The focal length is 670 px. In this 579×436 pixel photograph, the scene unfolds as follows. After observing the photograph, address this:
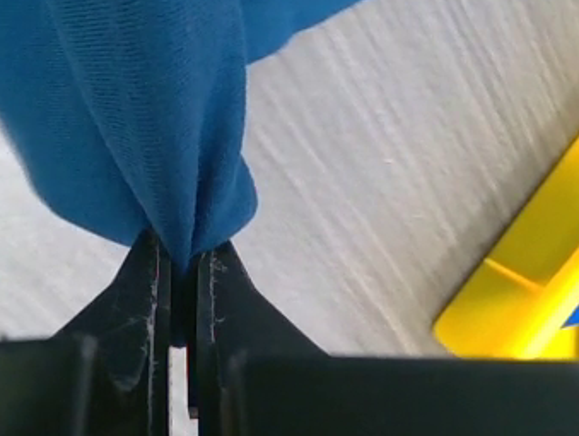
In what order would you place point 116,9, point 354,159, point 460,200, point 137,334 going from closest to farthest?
1. point 137,334
2. point 116,9
3. point 354,159
4. point 460,200

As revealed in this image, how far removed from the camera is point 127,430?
6.4cm

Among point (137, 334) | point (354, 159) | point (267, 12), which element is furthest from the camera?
point (354, 159)

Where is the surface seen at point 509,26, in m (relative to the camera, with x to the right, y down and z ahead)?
(0.109, -0.096, 0.342)

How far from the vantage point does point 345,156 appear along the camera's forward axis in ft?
1.05

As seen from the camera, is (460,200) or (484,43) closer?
(484,43)

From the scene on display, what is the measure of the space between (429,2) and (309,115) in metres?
0.08

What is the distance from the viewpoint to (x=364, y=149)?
1.061ft

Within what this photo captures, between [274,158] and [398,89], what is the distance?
71 mm

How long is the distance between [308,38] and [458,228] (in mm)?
146

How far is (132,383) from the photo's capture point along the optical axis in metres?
0.07

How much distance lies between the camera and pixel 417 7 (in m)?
0.31

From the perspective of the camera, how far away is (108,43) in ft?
0.36

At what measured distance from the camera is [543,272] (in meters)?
0.35

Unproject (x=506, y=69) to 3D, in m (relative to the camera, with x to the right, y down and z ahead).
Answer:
(0.109, -0.076, 0.351)

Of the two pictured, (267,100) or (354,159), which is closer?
(267,100)

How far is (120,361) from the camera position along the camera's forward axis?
0.249 ft

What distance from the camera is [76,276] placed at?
0.27 meters

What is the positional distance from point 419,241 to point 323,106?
0.10 meters

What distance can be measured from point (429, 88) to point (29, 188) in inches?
7.59

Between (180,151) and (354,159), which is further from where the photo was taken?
(354,159)

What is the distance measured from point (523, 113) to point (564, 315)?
10.6 cm

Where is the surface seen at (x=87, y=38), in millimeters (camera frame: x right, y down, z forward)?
(-35, -31, 111)
